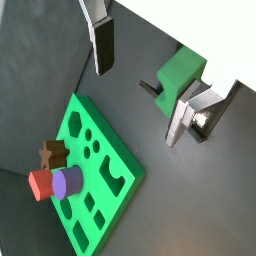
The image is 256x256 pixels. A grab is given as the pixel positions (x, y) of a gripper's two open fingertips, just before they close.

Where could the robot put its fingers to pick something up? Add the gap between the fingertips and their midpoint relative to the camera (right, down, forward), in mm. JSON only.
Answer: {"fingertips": [[67, 161], [73, 201]], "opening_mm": 71, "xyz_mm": [-129, 93, 369]}

